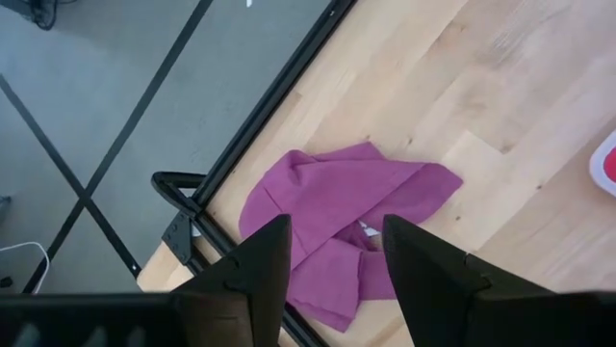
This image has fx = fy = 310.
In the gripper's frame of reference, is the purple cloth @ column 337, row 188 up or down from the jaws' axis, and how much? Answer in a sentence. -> The gripper's vertical error to the purple cloth @ column 337, row 188, expressed in its own frame, is 82mm down.
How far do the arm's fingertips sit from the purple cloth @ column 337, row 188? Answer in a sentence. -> Distance from the claw tips to the purple cloth @ column 337, row 188 is estimated at 258mm.
